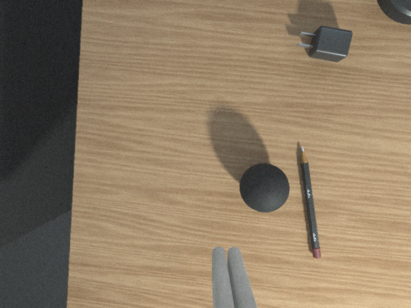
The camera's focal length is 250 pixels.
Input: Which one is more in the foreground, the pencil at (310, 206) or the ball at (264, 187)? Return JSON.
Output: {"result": "ball"}
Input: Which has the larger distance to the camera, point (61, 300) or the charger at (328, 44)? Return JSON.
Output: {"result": "point (61, 300)"}
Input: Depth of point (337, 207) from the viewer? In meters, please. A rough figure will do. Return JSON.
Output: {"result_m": 0.32}
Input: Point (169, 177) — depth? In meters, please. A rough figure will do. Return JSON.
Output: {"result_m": 0.32}
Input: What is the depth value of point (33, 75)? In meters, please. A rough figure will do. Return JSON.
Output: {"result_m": 0.60}
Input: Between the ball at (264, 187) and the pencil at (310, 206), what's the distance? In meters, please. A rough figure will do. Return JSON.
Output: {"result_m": 0.09}
